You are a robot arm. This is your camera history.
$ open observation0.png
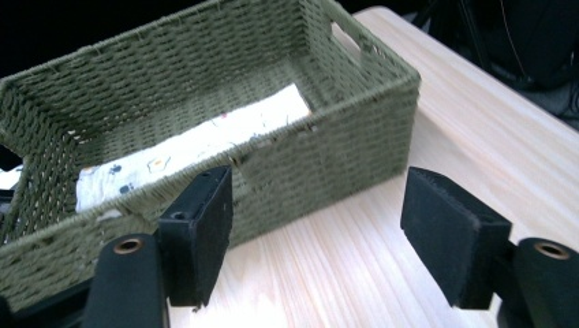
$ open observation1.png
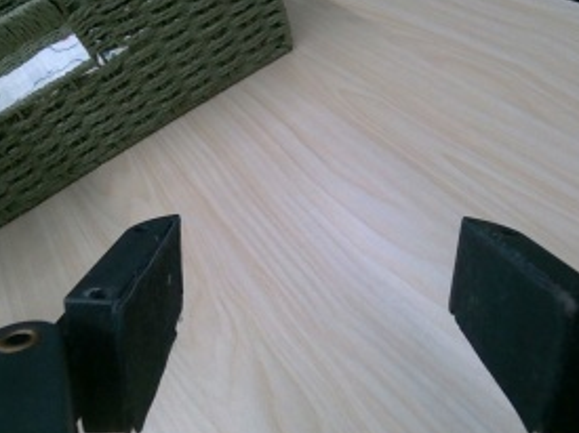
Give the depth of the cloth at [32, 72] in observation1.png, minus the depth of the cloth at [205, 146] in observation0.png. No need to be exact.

6 cm

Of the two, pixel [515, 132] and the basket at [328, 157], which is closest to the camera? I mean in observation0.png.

The basket at [328, 157]

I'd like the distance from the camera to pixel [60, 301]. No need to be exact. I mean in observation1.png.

About 28 cm

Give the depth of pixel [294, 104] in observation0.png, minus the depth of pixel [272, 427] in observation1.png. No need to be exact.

14 cm

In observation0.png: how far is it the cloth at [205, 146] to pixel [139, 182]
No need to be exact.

About 8 cm

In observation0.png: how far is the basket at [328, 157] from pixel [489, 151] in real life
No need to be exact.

About 19 cm

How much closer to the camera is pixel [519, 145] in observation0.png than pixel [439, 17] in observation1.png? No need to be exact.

7 cm

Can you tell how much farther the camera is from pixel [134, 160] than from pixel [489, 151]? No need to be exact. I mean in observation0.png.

About 5 cm

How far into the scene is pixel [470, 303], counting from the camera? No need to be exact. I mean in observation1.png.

About 10 cm

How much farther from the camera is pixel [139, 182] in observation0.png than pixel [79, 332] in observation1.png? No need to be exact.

27 cm

